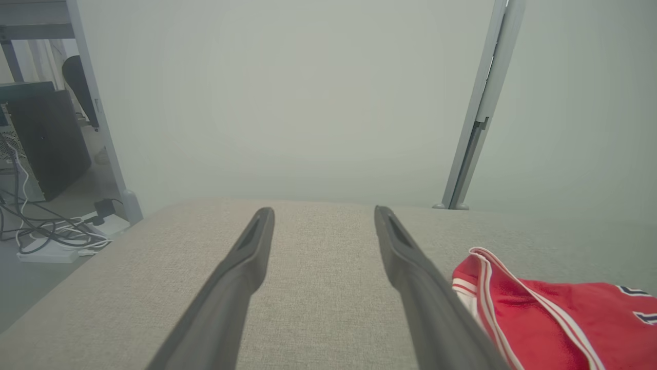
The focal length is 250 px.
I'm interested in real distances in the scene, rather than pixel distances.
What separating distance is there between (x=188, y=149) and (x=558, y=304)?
2.588 feet

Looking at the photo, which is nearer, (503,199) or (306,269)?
(306,269)

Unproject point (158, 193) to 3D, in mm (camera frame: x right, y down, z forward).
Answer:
(-518, -4, 739)

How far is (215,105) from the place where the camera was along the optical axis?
63.7 cm

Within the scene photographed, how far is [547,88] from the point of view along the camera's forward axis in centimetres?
62.6

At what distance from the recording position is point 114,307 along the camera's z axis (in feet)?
0.792

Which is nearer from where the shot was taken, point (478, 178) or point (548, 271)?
point (548, 271)

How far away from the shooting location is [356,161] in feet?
2.317

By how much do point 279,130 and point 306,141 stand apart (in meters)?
0.075

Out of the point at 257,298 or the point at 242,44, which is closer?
the point at 257,298

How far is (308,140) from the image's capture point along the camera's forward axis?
26.72 inches

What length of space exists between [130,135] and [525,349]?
2.916 ft

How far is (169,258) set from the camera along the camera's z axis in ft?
1.023

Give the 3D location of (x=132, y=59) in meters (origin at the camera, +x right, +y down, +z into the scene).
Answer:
(-0.482, -0.328, 0.585)

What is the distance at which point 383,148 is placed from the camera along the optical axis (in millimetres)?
693

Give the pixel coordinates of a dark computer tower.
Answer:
[49,139]

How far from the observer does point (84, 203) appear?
1.185 m

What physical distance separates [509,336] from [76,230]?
1414 millimetres
